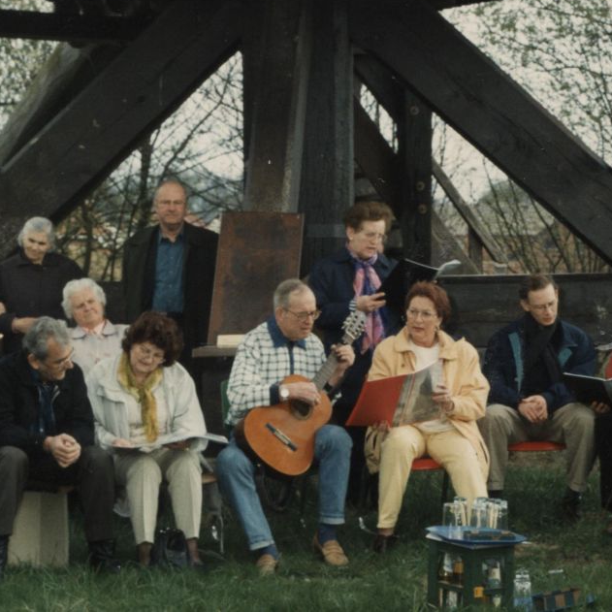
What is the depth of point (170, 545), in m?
8.328
